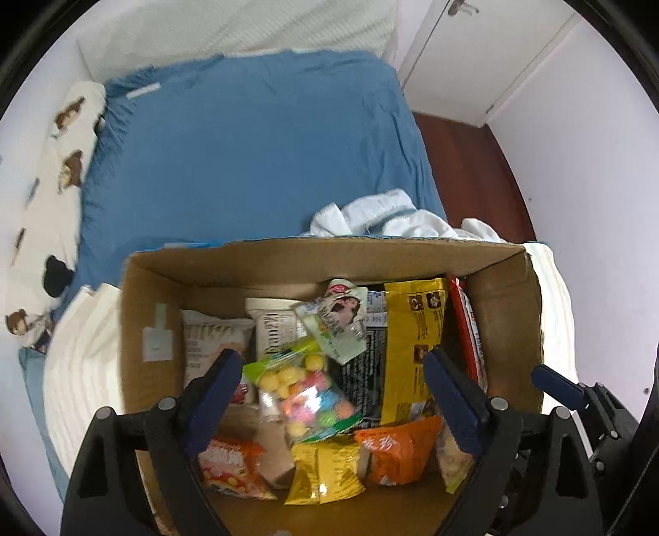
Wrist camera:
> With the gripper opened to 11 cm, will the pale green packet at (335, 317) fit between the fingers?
yes
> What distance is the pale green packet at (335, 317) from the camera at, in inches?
I'd say 7.7 in.
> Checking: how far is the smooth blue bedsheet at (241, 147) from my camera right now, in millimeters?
I'd say 664 mm.
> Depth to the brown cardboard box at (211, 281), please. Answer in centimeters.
The depth is 22.0 cm.
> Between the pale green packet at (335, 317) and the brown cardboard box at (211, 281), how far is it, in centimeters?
Around 12.1 cm, point to point.
